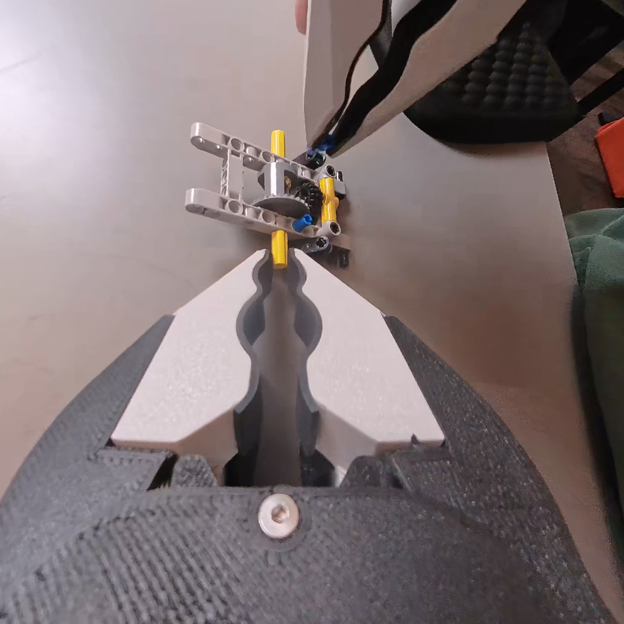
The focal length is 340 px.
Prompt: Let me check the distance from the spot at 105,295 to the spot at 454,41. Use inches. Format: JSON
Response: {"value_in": 6.0}

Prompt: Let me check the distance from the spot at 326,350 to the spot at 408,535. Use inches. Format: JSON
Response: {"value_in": 1.6}

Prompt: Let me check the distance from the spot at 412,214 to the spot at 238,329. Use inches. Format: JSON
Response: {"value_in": 6.2}

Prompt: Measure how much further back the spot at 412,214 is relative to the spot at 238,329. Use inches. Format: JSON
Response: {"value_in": 4.7}

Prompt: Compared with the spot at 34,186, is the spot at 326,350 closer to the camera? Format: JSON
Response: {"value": true}

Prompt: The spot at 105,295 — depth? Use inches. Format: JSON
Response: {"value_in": 5.2}

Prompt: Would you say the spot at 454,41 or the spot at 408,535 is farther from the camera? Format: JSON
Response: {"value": "spot at 454,41"}

